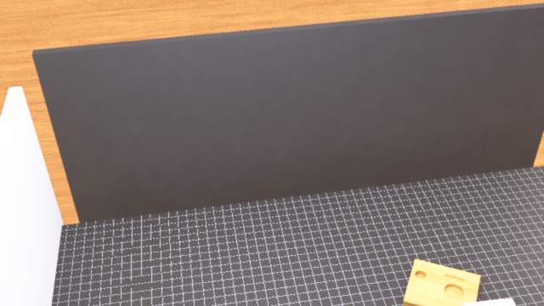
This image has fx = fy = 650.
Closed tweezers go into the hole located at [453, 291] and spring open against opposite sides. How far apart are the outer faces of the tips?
3.4 cm

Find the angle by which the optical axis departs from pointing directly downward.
52 degrees

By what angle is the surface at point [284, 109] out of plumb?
0 degrees

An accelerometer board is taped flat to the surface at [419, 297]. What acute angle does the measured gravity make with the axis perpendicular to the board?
0 degrees

